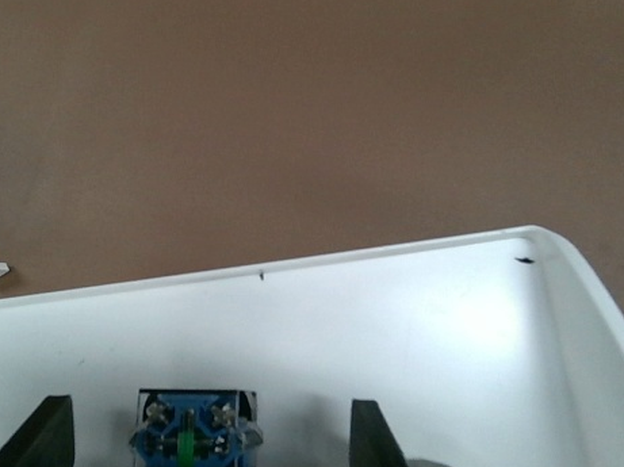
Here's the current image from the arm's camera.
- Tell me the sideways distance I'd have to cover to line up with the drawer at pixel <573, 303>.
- 11.2 cm right
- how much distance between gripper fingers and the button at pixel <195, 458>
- 1.4 cm
